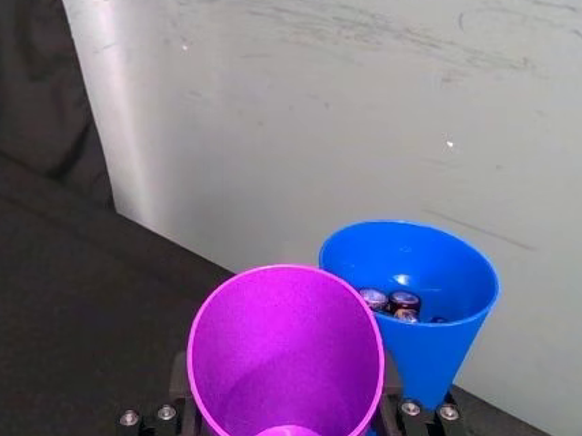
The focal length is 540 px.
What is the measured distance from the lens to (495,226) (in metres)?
0.607

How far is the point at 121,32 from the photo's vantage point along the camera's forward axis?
2.741 ft

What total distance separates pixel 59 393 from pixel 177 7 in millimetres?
568

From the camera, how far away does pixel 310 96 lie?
2.207ft

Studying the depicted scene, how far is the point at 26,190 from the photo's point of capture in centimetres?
55.7

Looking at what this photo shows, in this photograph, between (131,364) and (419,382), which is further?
(131,364)

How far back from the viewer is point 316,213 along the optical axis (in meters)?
0.761

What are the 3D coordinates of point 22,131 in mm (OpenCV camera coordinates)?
(-407, -131, 775)

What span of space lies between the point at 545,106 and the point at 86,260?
1.462 ft

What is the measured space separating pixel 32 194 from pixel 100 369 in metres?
0.264

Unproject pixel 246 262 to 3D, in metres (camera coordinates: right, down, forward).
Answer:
(-0.078, 0.076, 0.921)

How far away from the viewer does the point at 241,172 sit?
0.815m

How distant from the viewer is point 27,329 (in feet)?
1.303

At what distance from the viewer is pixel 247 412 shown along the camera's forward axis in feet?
0.603

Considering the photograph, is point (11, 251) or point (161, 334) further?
point (11, 251)

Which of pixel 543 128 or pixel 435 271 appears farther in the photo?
pixel 543 128

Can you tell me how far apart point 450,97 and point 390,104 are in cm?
7.0

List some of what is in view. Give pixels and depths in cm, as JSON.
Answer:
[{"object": "blue cup", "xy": [408, 292], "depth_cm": 24.1}, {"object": "purple cup", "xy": [285, 368], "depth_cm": 18.0}]
